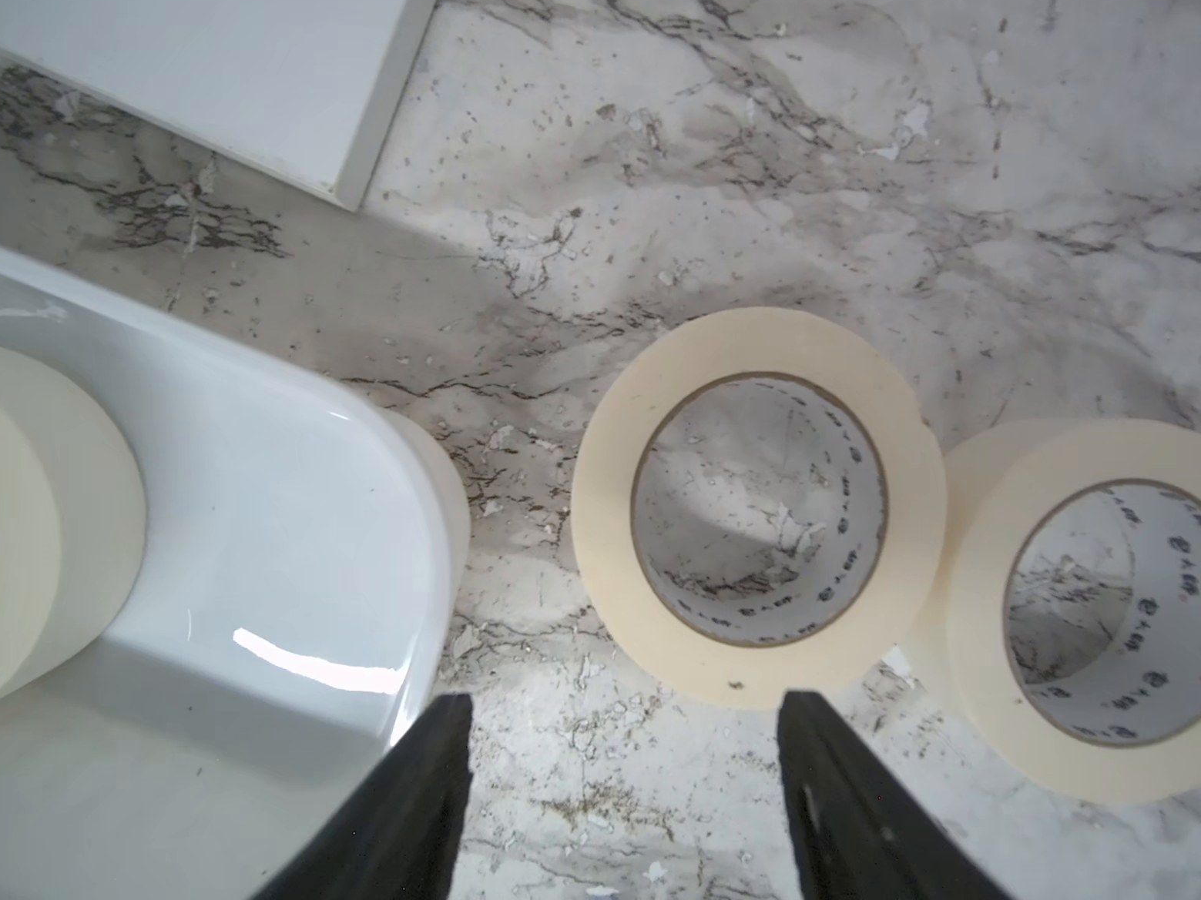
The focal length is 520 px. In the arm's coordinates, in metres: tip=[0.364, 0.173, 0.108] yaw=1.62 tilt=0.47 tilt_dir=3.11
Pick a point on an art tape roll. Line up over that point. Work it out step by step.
Art tape roll: at (5, 481)
Spot straight below the gripper: (604, 615)
Gap right in the picture ≈ -0.171 m
Gap up in the picture ≈ 0.037 m
Picture right, in the arm's axes = (cos(yaw), sin(yaw)) = (cos(1.62), sin(1.62)) = (-0.049, 0.999)
Picture up, in the arm's axes = (-sin(yaw), cos(yaw)) = (-0.999, -0.049)
Move = gap right * picture right + gap up * picture up = -0.171 * (-0.049, 0.999) + 0.037 * (-0.999, -0.049) = (-0.029, -0.173) m
Target = tip + move = (0.364, 0.173) + (-0.029, -0.173) = (0.335, 0.000) m
Distance to move = sqrt((-0.029)^2 + (-0.173)^2) = 0.175 m
Lined up before moving (within 0.02 m)? 0.175 >= 0.02, so no
